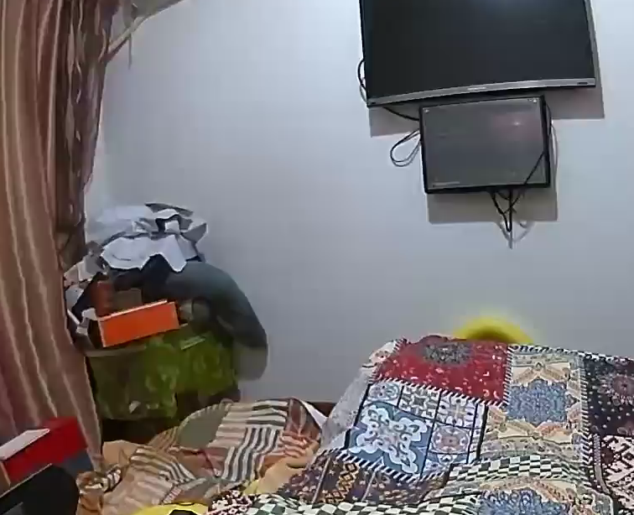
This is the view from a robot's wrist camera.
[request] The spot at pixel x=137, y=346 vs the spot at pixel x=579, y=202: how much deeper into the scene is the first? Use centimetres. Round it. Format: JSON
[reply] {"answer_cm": 25}
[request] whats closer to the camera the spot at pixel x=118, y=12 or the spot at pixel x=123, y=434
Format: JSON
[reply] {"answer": "spot at pixel x=123, y=434"}
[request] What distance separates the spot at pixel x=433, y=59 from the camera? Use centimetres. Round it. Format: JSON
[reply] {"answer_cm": 155}
